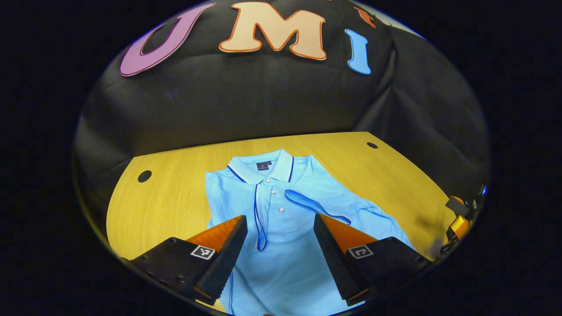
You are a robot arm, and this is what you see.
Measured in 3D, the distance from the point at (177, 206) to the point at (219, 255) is 0.203m.
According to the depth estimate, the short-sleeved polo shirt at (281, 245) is 0.169m from the camera.
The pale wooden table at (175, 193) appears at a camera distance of 0.223m.
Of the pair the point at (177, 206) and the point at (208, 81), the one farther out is the point at (208, 81).
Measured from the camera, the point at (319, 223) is 0.132m away.
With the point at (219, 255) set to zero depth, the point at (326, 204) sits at 0.158m.
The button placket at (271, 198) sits 0.242m from the camera.
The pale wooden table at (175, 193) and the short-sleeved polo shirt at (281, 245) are 0.232m apart.
